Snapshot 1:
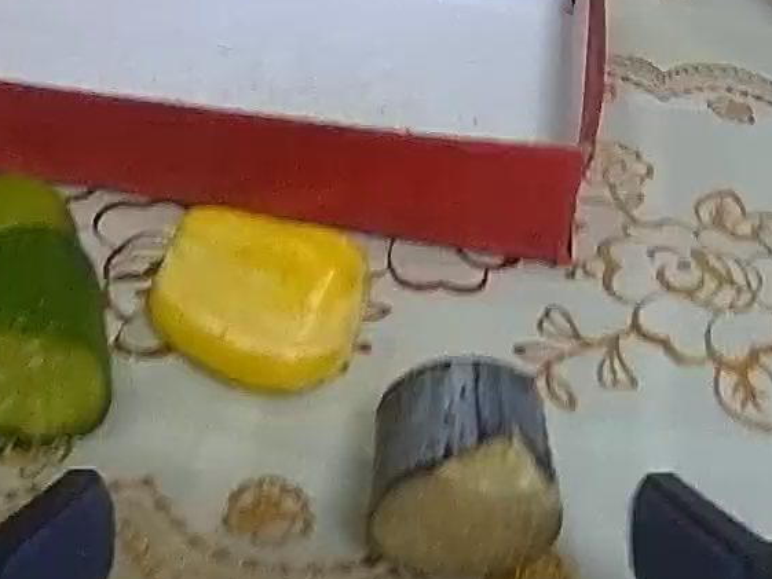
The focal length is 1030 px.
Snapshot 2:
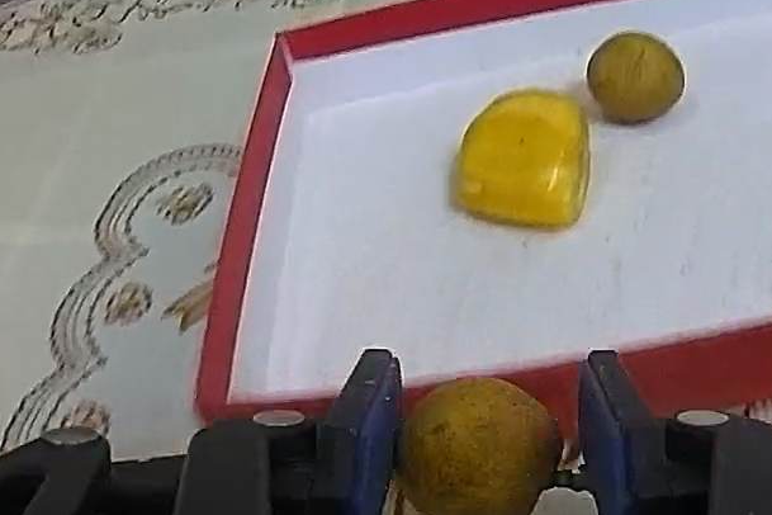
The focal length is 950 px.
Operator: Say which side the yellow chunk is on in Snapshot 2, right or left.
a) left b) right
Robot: b)
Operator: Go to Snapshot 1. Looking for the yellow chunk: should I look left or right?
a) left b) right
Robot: a)
